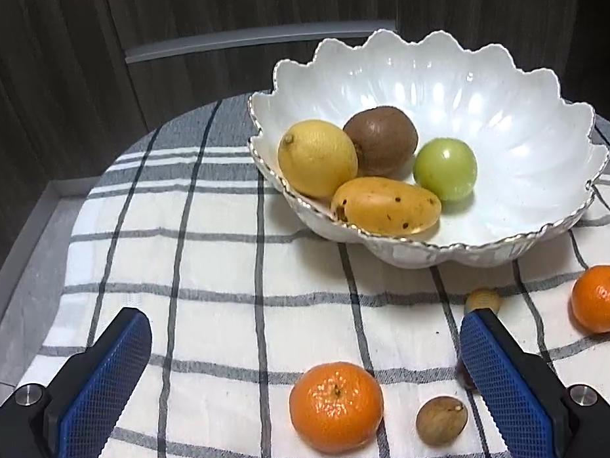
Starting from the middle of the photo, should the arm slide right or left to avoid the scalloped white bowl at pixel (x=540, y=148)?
left
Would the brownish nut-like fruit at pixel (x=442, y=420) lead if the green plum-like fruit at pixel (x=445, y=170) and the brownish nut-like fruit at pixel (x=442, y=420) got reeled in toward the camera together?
yes
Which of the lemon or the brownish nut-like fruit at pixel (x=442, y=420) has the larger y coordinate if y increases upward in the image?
the lemon
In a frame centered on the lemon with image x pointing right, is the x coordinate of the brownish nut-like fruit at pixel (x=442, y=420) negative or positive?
positive
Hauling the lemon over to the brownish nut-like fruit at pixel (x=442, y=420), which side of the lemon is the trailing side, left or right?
left
